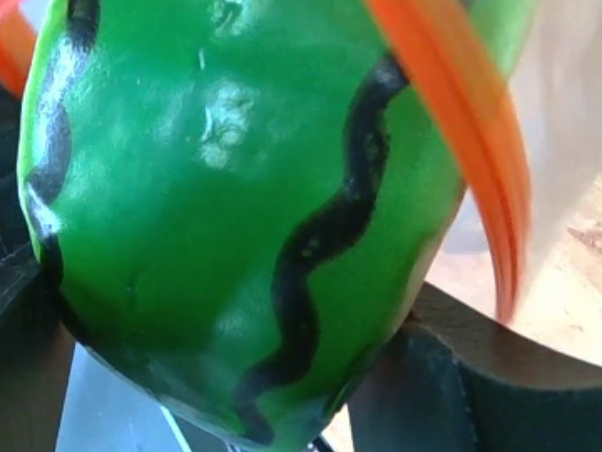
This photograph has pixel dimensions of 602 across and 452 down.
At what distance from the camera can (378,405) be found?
10.1 cm

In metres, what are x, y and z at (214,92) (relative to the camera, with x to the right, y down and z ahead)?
(-0.011, -0.016, 0.078)

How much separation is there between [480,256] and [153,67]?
10.65 inches

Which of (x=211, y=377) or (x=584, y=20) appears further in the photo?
(x=584, y=20)

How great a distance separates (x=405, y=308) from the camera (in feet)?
0.300

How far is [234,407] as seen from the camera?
10.1cm

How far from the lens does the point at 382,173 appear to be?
7.9 centimetres

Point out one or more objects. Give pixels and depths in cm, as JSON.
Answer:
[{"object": "watermelon slice", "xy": [243, 141], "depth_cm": 7.9}, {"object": "orange strip", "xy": [412, 24], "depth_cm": 7.3}]

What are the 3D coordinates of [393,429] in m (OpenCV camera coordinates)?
(0.012, 0.027, 0.092)

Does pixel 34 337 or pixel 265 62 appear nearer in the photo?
pixel 265 62

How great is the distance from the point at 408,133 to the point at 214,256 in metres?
0.030

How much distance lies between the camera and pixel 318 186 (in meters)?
0.080

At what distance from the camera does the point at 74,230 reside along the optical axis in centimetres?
9.2

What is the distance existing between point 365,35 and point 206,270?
0.121ft

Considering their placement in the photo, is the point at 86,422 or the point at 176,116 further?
the point at 86,422

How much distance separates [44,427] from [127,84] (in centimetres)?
6.3

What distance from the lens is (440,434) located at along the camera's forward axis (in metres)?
0.072

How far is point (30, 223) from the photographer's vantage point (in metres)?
0.099
